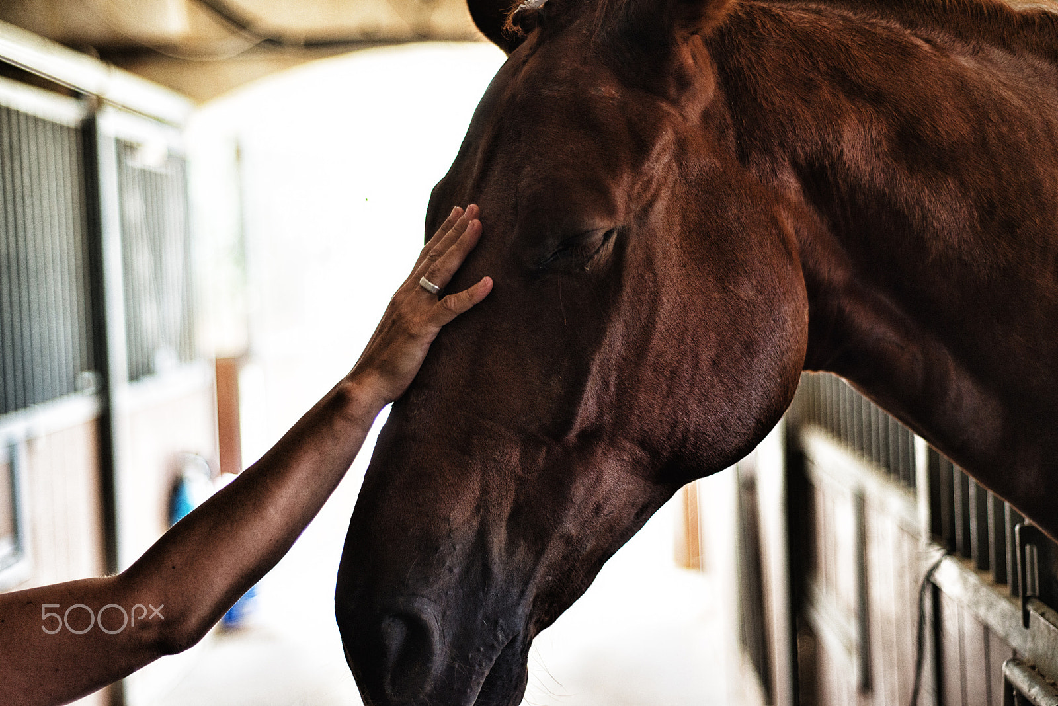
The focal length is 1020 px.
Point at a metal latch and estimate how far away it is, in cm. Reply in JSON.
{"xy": [1023, 545], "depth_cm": 143.2}
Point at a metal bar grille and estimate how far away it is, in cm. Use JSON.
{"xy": [156, 259], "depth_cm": 457.7}
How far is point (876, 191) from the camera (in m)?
1.063
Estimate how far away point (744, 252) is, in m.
1.074
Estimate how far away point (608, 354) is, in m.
1.059
